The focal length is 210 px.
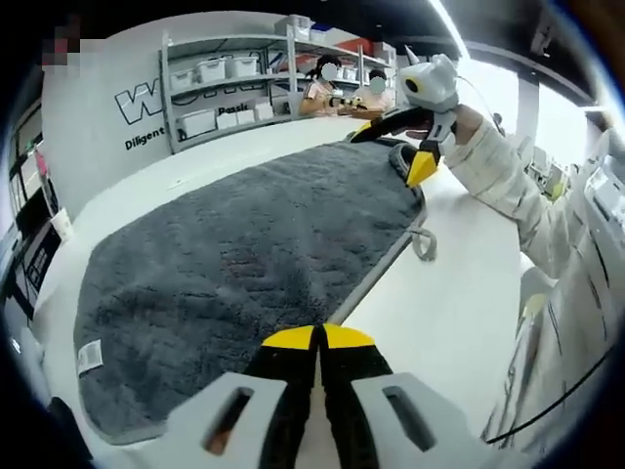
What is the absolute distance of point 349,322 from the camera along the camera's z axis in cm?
12.8

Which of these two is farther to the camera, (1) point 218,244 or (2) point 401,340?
(1) point 218,244

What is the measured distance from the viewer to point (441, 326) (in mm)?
117

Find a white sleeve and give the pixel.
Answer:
[508, 176]

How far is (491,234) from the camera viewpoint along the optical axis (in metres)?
0.193

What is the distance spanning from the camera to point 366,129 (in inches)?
12.09

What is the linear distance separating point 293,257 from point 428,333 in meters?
0.125

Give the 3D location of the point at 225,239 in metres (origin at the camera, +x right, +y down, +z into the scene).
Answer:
(-0.095, 0.006, 0.201)

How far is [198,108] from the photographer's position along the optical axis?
191.5cm

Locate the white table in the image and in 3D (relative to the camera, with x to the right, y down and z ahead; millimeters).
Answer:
(459, 303), at (114, 55, 130)

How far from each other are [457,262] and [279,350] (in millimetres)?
176

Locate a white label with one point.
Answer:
(90, 357)

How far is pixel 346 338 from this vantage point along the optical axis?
8.9 centimetres

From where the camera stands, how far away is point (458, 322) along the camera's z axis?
0.116 meters

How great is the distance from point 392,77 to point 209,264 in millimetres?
5241

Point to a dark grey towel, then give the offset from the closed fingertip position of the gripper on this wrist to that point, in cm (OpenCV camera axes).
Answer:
(244, 254), offset (-6.4, -3.2, 5.8)

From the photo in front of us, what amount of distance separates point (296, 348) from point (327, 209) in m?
0.178

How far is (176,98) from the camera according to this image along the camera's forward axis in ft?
5.122

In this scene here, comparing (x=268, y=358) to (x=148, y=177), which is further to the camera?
(x=148, y=177)

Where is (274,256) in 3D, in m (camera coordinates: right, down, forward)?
(-0.037, 0.019, 0.179)

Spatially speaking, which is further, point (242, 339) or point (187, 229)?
point (187, 229)
